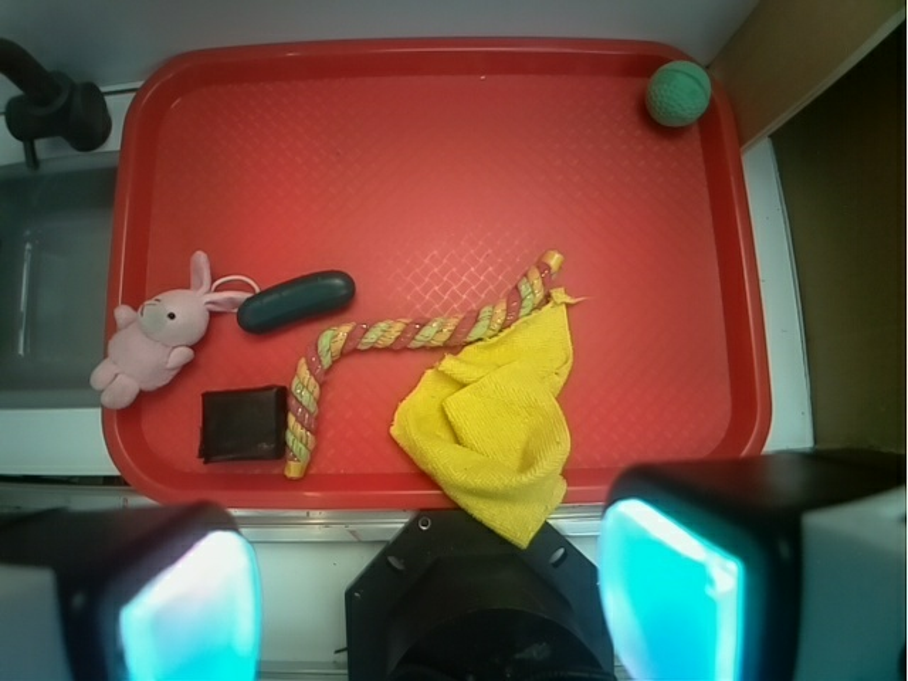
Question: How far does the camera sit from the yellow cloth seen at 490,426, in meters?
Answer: That's 0.259 m.

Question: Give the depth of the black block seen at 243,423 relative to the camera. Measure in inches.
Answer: The camera is 10.3 in from the black block seen at 243,423.

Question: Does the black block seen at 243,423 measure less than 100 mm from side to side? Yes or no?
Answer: yes

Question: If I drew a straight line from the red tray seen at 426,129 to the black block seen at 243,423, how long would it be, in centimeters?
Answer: Roughly 21.3 cm in a straight line.

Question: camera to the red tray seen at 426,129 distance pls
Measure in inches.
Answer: Estimated at 11.7 in.

